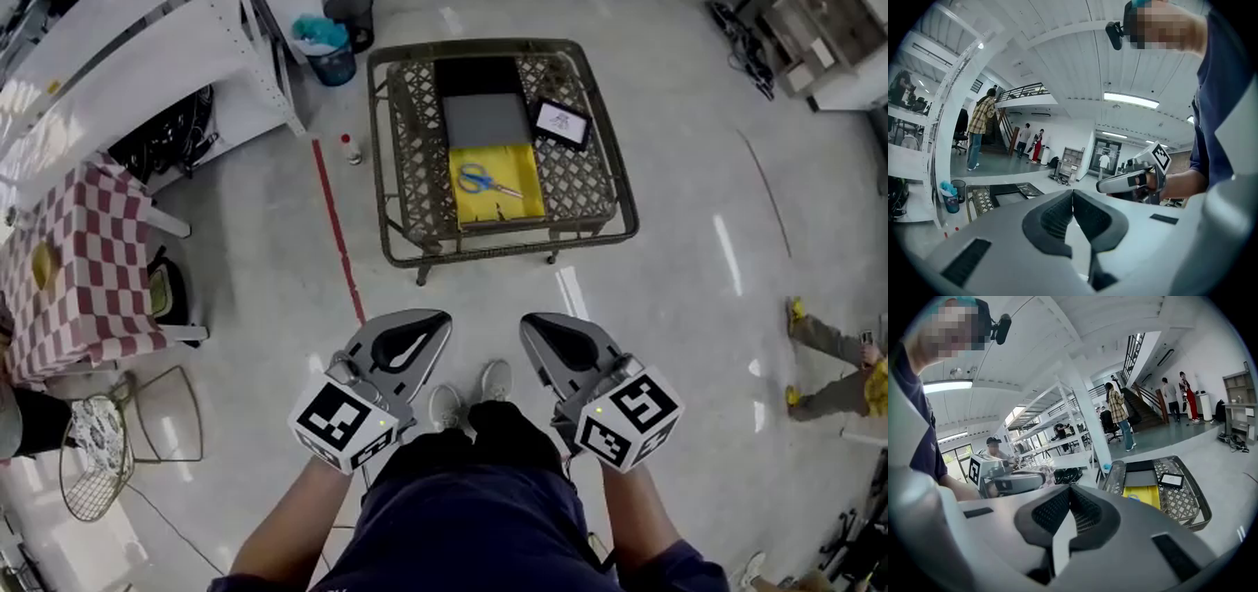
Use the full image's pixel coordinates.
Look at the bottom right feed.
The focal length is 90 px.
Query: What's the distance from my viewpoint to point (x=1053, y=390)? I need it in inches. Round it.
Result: 49 inches
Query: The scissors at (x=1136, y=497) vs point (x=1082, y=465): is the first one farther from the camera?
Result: No
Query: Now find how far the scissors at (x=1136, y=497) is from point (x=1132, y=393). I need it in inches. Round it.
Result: 243 inches
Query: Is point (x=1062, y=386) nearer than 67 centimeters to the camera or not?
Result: No
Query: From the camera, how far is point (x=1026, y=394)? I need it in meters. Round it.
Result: 2.15 meters
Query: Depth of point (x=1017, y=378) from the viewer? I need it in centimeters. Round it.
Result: 164 centimeters
